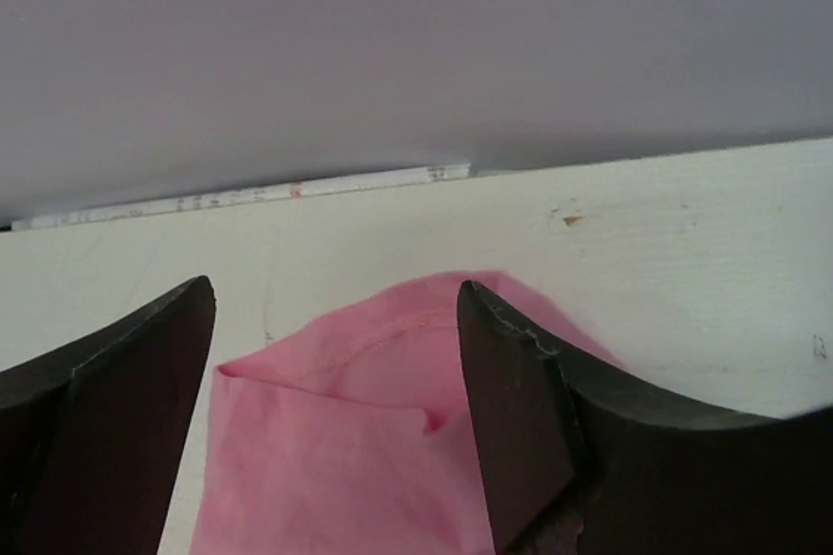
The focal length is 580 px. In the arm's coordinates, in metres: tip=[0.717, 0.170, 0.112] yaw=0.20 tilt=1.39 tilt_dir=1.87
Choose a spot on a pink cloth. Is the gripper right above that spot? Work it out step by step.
Pink cloth: pixel (343, 471)
Spot straight below the gripper: (443, 367)
Error right in the picture ≈ -0.041 m
Error up in the picture ≈ -0.033 m
Picture right, in the arm's axes = (cos(yaw), sin(yaw)) = (cos(0.20), sin(0.20)) = (0.980, 0.199)
Picture up, in the arm's axes = (-sin(yaw), cos(yaw)) = (-0.199, 0.980)
Move = error right * picture right + error up * picture up = -0.041 * (0.980, 0.199) + (-0.033) * (-0.199, 0.980) = (-0.034, -0.040) m
Target = tip + move = (0.717, 0.170) + (-0.034, -0.040) = (0.683, 0.130) m
Distance to move = sqrt((-0.034)^2 + (-0.040)^2) = 0.052 m
Lined up (within 0.02 m)? 0.052 >= 0.02, so no
